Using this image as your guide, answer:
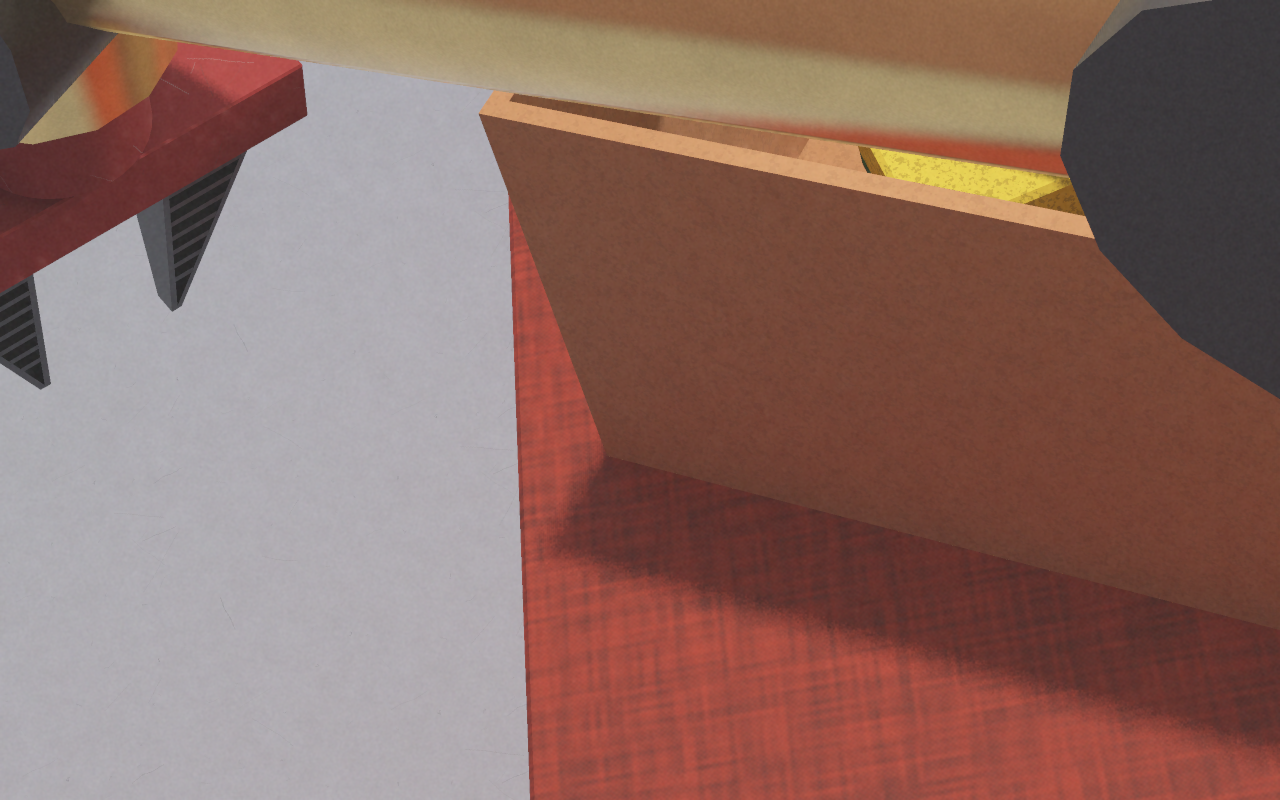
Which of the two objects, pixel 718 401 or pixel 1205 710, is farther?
pixel 718 401

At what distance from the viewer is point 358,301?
229.9 centimetres

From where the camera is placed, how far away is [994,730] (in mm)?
915

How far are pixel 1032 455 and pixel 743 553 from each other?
122mm

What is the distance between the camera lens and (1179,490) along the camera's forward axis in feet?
2.892

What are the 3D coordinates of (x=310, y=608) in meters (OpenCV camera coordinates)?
(-0.238, 0.151, 2.110)

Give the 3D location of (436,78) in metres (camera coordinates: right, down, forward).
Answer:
(-0.047, -0.074, 0.671)

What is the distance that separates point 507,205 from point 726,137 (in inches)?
51.32

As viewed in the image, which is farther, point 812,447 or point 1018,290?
point 812,447

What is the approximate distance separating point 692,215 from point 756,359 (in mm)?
66

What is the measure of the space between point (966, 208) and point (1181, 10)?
0.348 metres

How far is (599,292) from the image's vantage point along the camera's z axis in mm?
944

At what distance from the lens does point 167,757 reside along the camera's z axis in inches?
80.79

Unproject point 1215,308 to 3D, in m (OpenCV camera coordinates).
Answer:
(0.105, -0.017, 0.533)

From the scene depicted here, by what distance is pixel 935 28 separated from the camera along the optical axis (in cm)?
55.2

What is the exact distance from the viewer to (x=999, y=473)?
919 mm

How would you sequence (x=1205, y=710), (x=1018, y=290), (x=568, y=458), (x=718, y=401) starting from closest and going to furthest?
(x=1018, y=290) → (x=1205, y=710) → (x=718, y=401) → (x=568, y=458)

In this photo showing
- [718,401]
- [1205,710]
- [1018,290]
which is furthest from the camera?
[718,401]

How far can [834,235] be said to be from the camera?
0.862 meters

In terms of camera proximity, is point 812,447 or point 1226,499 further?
point 812,447

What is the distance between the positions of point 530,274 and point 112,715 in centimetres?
108.8

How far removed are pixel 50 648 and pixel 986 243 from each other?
4.696ft

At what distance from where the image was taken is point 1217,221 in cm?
51.4
